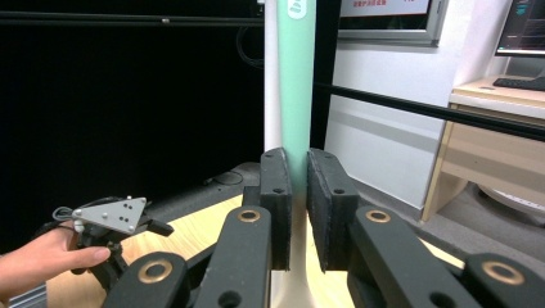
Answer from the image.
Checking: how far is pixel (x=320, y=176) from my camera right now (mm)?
85 mm
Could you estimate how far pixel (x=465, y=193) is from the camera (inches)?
74.1 in
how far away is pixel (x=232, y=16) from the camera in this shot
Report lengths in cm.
131.4 cm
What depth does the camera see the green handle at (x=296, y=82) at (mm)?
90 mm
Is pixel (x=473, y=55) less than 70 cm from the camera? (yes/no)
no
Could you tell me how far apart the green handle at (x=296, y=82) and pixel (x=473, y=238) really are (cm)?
180.6 cm
